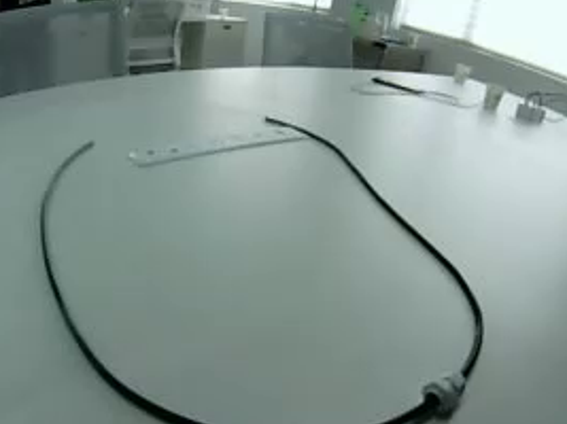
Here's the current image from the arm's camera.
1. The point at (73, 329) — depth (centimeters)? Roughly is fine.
28 cm.
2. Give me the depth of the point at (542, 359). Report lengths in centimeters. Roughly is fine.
27 cm.
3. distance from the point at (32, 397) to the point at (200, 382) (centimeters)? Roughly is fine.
11 cm.
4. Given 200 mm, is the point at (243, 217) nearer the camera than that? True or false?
False.
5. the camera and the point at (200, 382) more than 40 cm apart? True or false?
False.
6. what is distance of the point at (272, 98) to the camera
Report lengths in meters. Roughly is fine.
0.73 m.
